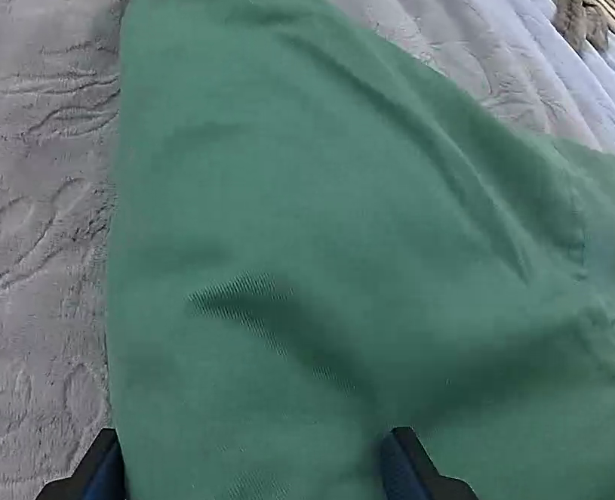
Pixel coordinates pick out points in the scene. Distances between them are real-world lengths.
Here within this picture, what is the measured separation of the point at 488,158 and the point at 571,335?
0.066 meters

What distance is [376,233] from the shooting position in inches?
4.57

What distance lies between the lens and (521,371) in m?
0.125

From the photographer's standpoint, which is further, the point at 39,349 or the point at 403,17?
the point at 403,17

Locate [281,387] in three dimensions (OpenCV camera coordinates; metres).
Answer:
(-0.005, 0.029, 0.096)

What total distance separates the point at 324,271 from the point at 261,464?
4.5cm

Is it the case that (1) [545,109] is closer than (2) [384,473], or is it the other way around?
(2) [384,473]

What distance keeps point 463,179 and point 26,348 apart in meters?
0.138

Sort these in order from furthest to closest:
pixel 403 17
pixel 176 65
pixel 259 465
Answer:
pixel 403 17, pixel 176 65, pixel 259 465

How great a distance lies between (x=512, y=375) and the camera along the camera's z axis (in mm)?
123

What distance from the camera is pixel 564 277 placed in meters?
0.147

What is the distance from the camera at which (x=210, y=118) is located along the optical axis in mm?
115

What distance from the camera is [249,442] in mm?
88

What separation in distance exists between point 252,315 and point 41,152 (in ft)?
0.345

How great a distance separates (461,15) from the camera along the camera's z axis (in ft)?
0.948

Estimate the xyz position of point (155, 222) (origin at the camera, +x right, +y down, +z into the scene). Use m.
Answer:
(-0.035, -0.007, 0.106)

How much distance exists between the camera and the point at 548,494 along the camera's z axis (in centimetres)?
11.2

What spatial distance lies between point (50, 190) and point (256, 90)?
0.076 meters

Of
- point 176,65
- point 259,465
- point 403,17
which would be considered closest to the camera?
point 259,465

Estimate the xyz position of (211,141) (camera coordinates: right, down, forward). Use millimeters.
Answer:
(-23, -27, 113)

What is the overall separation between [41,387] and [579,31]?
1.649 ft

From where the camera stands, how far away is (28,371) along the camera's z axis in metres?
0.109

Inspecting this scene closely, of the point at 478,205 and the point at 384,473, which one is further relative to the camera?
the point at 478,205
